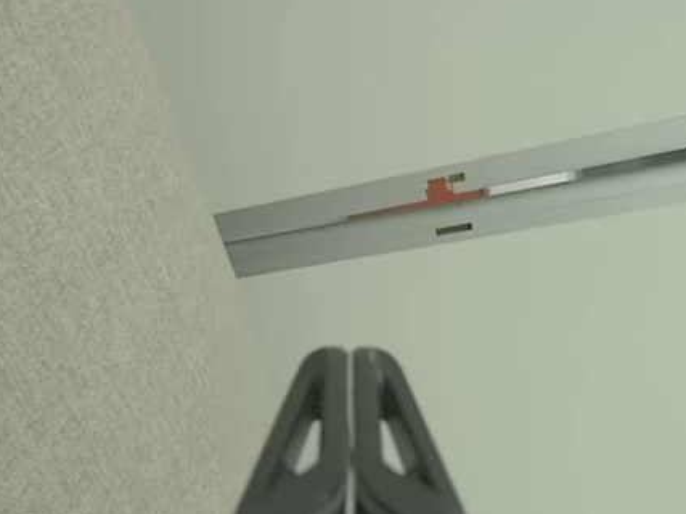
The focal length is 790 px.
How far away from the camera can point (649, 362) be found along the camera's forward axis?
32.12 inches

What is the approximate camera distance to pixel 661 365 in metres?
0.816

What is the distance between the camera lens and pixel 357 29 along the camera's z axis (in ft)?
2.283

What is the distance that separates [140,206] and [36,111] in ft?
0.244

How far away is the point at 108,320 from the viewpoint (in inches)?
11.48

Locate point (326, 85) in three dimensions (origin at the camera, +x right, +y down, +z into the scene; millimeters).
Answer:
(-14, -154, 719)

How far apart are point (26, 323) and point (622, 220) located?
2.065ft

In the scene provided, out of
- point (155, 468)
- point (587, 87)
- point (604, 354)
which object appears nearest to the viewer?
point (155, 468)

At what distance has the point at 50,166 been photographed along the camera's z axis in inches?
10.97

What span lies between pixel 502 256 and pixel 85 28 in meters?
0.530

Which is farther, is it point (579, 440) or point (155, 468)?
point (579, 440)

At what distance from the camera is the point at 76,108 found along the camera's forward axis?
12.00 inches

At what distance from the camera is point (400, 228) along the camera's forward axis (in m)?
0.777

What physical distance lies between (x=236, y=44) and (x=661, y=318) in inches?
19.44

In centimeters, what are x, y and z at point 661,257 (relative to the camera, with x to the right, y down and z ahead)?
(30.9, 0.1, 76.4)

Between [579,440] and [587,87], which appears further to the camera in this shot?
[579,440]

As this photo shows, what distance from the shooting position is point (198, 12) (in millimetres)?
702

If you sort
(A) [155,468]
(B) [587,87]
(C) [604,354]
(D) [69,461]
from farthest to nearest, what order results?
(C) [604,354], (B) [587,87], (A) [155,468], (D) [69,461]

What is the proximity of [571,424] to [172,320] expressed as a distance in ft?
2.066

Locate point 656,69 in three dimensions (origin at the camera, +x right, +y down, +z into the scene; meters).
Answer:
(0.268, -0.159, 0.686)

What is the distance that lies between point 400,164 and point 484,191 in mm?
84

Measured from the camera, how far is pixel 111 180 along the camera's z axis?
1.050 feet

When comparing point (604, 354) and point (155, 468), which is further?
point (604, 354)
